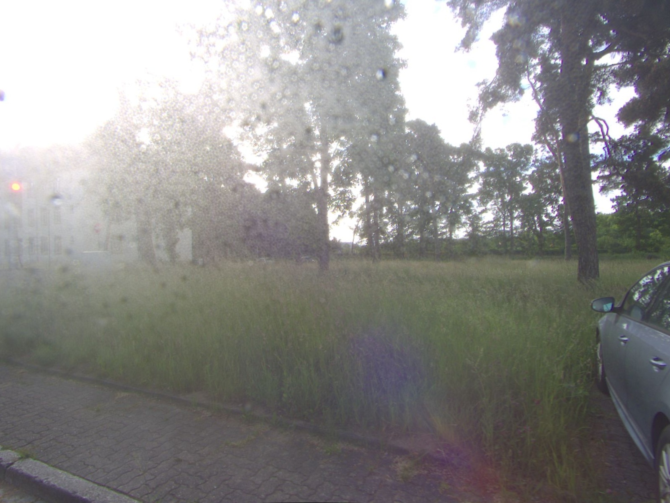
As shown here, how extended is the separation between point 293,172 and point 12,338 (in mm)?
15088

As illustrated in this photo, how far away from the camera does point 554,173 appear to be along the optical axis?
1942 inches

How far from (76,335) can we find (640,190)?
10519 mm

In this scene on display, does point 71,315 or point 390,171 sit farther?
point 390,171

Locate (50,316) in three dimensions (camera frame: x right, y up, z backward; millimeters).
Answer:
(-4525, -991, -6236)

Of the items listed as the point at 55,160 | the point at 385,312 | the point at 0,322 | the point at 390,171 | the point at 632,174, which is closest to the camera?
the point at 385,312

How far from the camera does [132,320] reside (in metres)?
5.35

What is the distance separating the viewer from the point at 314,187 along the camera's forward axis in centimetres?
2065

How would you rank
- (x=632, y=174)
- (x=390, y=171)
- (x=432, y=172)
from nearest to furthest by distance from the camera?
(x=632, y=174) < (x=390, y=171) < (x=432, y=172)

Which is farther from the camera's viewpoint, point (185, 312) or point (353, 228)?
point (353, 228)

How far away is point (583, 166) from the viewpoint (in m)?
11.0

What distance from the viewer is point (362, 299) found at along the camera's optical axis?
510 centimetres

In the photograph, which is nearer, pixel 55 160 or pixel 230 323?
pixel 230 323

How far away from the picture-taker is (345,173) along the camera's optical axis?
23.6 meters

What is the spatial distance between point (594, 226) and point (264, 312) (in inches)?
392

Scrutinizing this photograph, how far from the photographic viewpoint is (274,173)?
73.6 feet

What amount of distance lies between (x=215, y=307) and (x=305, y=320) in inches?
54.2

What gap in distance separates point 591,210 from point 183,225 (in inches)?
892

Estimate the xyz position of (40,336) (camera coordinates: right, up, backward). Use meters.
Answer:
(-4.27, -1.19, -5.69)

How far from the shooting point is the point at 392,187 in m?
19.7

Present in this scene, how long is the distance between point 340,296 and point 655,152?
9211mm

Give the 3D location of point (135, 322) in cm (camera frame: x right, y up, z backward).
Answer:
(-239, -82, -476)

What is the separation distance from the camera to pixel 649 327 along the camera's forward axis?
2.97 metres
